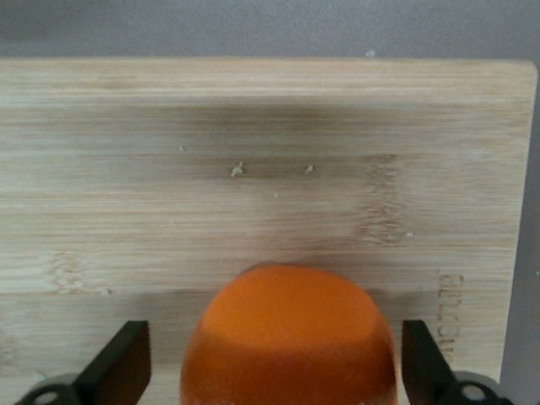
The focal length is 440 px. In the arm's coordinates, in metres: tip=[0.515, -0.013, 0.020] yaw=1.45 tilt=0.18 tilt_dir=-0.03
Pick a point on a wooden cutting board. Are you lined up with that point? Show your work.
Wooden cutting board: at (233, 150)
Going straight down, the gripper lands at: (276, 331)
Offset right in the image ≈ -0.014 m
Offset up in the image ≈ 0.066 m
Image right, in the arm's axes = (cos(yaw), sin(yaw)) = (cos(1.45), sin(1.45)) = (0.121, 0.993)
Image up, in the arm's axes = (-sin(yaw), cos(yaw)) = (-0.993, 0.121)
Move = offset right × image right + offset up × image up = -0.014 × (0.121, 0.993) + 0.066 × (-0.993, 0.121) = (-0.067, -0.006) m
Goal = tip + move = (0.515, -0.013) + (-0.067, -0.006) = (0.448, -0.019) m
Distance to move = √((-0.067)² + (-0.006)²) = 0.067 m
Lined up (within 0.02 m)? 0.067 ≥ 0.02, so no
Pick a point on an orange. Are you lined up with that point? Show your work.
Orange: at (290, 353)
Going straight down, the gripper lands at: (276, 331)
Offset right in the image ≈ 0.006 m
Offset up in the image ≈ 0.017 m (as if seen from straight overhead; perspective puts the point's pixel below the landing spot)
Image right, in the arm's axes = (cos(yaw), sin(yaw)) = (cos(1.45), sin(1.45)) = (0.121, 0.993)
Image up, in the arm's axes = (-sin(yaw), cos(yaw)) = (-0.993, 0.121)
Move = offset right × image right + offset up × image up = 0.006 × (0.121, 0.993) + 0.017 × (-0.993, 0.121) = (-0.016, 0.008) m
Goal = tip + move = (0.515, -0.013) + (-0.016, 0.008) = (0.499, -0.005) m
Distance to move = √((-0.016)² + 0.008²) = 0.018 m
Lined up (within 0.02 m)? 0.018 < 0.02, so yes
